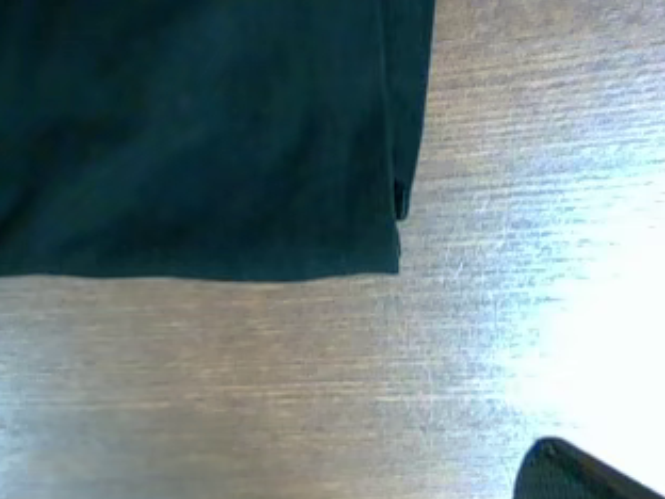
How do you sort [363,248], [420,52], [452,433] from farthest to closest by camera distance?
[452,433]
[363,248]
[420,52]

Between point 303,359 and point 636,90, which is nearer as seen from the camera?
point 636,90

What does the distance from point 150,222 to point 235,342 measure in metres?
0.054

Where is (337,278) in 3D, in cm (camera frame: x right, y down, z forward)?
(0.1, 0.9, 23.7)

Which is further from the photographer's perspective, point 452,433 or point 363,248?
point 452,433

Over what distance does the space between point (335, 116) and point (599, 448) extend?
14.9cm

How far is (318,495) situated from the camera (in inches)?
10.75

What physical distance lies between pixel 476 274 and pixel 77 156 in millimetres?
137

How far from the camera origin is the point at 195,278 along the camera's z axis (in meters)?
0.237

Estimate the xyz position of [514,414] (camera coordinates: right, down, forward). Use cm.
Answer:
(6.2, 5.7, 25.5)

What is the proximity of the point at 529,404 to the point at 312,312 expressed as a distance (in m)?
0.081

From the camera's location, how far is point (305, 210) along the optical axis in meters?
0.225

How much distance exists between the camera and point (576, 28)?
0.205 meters

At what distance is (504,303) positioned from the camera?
0.783 ft

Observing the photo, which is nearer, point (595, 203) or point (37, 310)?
point (595, 203)

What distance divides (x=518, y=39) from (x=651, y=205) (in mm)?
65

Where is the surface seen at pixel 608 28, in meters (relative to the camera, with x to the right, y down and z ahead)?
(0.076, -0.062, 0.204)

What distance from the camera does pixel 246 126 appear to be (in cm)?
21.5

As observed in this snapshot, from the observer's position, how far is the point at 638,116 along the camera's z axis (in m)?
0.213

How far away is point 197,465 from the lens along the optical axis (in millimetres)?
271

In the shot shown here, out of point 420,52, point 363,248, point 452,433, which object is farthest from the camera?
point 452,433

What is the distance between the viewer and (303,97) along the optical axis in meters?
0.211

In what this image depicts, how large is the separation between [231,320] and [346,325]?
0.132ft
